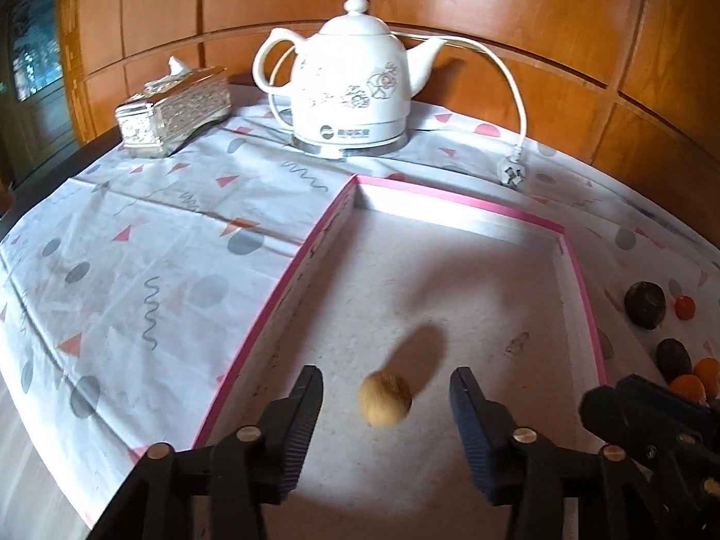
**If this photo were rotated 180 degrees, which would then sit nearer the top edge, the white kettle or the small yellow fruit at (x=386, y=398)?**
The small yellow fruit.

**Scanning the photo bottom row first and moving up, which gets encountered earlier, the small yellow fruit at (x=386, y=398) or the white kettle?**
The small yellow fruit.

